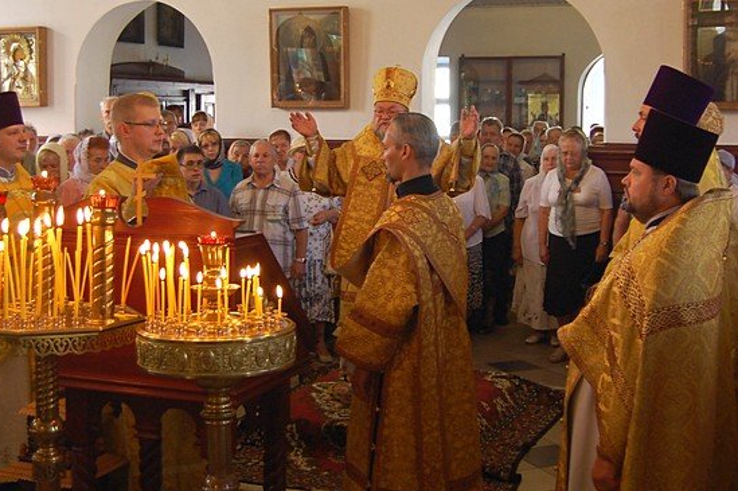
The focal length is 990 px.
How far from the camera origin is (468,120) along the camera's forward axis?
5.45 meters

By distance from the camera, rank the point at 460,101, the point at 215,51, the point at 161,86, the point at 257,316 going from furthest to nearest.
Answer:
the point at 460,101
the point at 161,86
the point at 215,51
the point at 257,316

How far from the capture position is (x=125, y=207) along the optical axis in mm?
3918

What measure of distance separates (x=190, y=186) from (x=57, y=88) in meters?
6.52

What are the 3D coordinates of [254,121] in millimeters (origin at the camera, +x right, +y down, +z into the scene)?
(-1371, -1487, 11761)

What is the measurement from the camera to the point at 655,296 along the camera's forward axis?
3.10 meters

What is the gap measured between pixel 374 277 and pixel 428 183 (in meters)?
0.44

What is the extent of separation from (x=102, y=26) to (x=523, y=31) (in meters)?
9.67

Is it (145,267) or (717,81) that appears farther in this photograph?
(717,81)

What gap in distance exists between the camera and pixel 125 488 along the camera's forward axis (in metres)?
4.37

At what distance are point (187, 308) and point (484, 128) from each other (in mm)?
7026

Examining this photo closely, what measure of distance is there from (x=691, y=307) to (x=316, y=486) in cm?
263

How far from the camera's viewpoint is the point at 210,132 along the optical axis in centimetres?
852

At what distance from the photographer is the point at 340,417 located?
6.15m

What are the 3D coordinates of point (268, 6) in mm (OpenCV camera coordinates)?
(-1189, -2822, 11465)

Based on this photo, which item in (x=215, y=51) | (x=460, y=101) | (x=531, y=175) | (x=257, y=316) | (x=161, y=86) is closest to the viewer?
(x=257, y=316)

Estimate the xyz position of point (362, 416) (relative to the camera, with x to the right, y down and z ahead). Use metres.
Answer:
(-0.03, 0.66, 3.87)

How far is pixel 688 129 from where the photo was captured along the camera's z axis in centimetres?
308

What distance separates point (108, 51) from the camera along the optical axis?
12752 millimetres

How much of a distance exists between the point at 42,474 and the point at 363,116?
27.8ft

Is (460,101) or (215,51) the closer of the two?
(215,51)

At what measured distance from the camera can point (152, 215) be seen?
3.69 m

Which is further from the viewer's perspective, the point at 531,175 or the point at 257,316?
the point at 531,175
